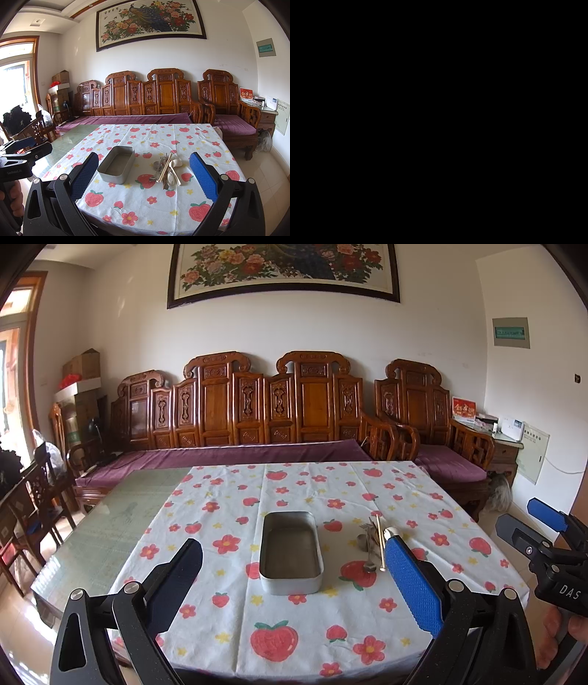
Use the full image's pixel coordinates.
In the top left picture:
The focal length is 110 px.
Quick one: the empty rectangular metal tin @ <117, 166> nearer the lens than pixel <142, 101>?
yep
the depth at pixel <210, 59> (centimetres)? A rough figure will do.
approximately 123cm
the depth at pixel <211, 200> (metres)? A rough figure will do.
approximately 0.27m
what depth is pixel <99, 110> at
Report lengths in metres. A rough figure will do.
approximately 1.79m
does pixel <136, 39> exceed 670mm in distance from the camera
yep
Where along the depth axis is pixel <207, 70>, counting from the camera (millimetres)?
approximately 1279mm
